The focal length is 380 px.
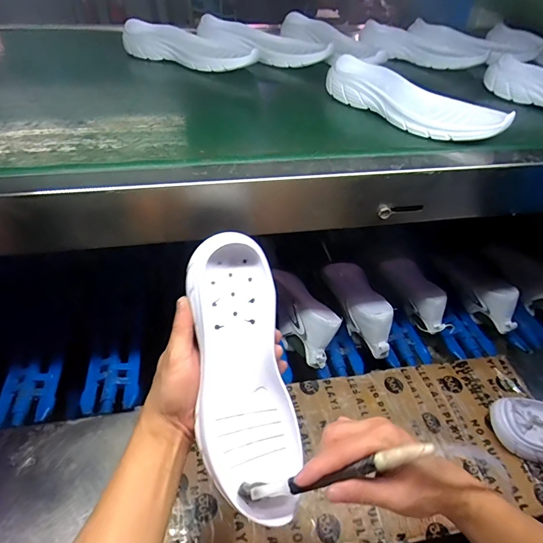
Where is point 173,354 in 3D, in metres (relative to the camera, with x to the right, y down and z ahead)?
(-0.094, 0.080, 0.368)

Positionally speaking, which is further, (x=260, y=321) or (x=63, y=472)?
(x=63, y=472)

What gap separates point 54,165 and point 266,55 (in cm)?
47.4

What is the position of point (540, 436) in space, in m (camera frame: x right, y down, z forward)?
(0.413, 0.253, 0.587)

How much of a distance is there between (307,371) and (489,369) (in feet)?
1.099

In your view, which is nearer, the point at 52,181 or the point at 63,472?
the point at 52,181

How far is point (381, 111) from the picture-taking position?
1.839ft

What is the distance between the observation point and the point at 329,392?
651mm

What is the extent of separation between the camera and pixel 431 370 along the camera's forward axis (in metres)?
0.696

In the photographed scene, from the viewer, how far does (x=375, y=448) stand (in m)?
0.331

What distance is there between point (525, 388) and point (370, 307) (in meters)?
0.300

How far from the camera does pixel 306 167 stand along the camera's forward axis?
438mm

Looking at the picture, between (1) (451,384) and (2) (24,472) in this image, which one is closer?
(2) (24,472)

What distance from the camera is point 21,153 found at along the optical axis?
442mm

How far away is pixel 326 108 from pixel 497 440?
23.51 inches

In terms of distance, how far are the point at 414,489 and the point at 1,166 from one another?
20.52 inches

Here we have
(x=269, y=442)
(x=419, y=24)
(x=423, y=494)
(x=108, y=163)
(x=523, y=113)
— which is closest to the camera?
(x=423, y=494)

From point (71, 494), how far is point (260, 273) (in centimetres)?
41.6

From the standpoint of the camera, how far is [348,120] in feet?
1.976

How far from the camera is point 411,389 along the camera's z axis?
26.09 inches

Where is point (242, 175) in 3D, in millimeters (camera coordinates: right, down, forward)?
(-33, -107, 426)

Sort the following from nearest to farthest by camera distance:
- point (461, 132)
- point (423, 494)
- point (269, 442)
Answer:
point (423, 494)
point (269, 442)
point (461, 132)

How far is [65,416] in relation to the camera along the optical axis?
70.1cm
